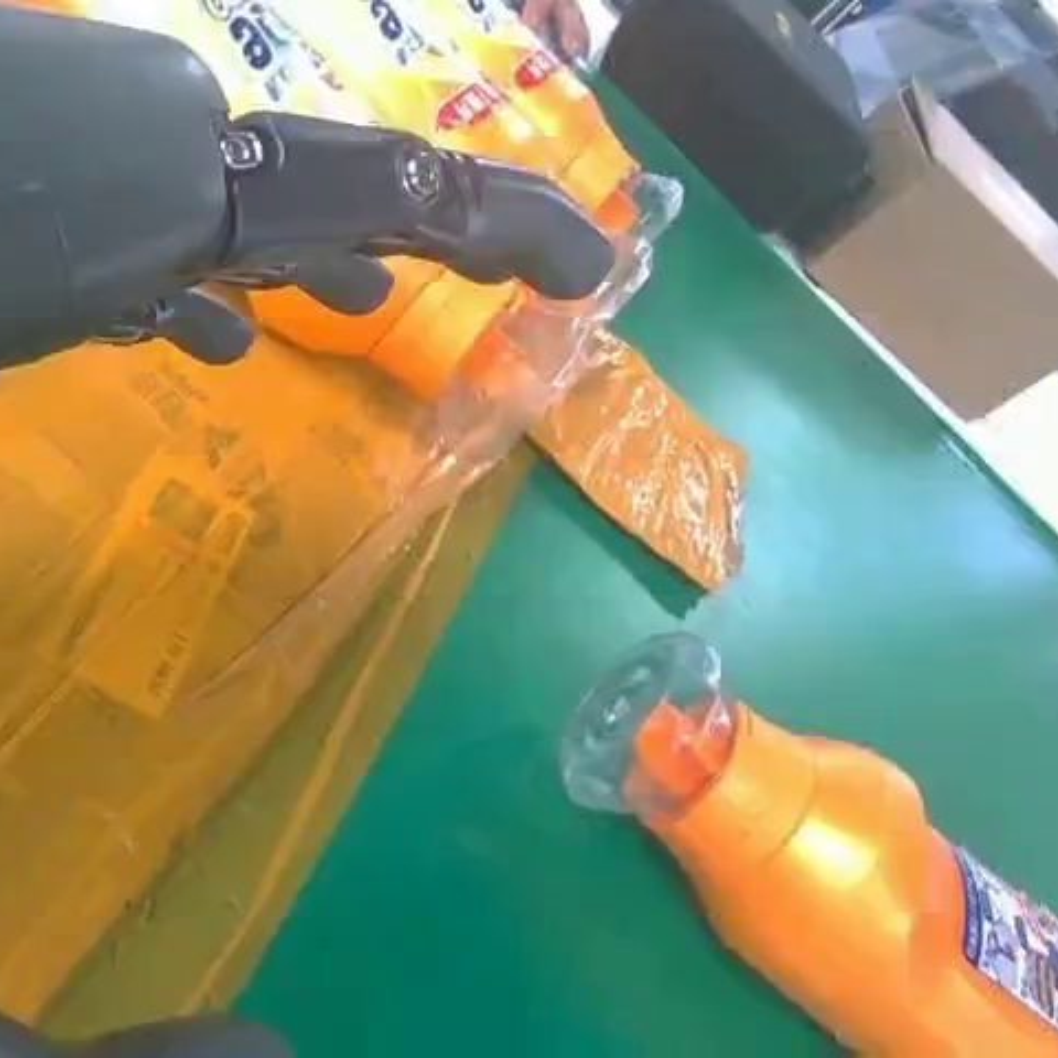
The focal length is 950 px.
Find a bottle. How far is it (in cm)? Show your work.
Location: (933, 968)
Edge pixels: (791, 998), (936, 832)
Apparent size = √((936 − 791)² + (998 − 832)²) = 220 px
Real size ≈ 6.5 cm
Depth = focal length × real size ÷ apparent size = 950 × 6.5 ÷ 220 = 28.1 cm
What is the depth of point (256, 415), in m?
0.31
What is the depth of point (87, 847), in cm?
20.8
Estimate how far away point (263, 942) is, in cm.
22.1
